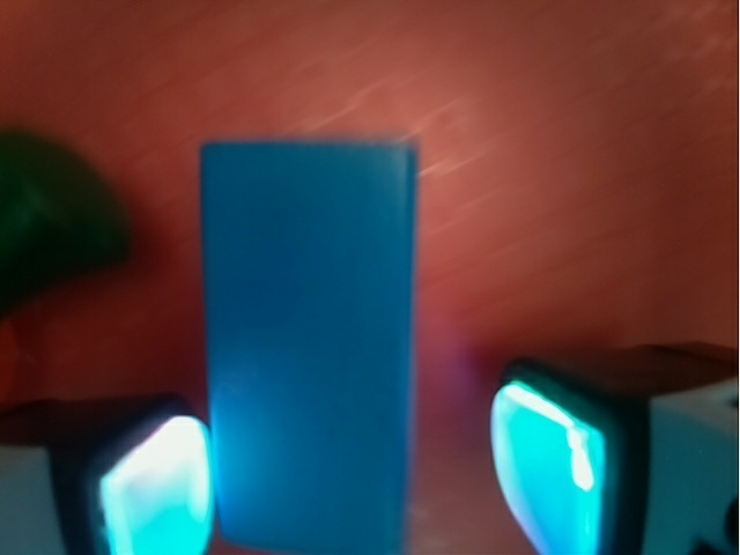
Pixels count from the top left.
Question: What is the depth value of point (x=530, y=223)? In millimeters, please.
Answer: 90 mm

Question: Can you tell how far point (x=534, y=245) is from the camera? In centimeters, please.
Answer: 9.1 cm

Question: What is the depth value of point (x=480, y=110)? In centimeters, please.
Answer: 8.7 cm

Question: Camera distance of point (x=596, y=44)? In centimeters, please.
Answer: 8.4 cm

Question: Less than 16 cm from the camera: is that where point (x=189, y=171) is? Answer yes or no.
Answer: yes

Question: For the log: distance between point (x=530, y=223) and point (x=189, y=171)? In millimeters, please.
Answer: 82 mm

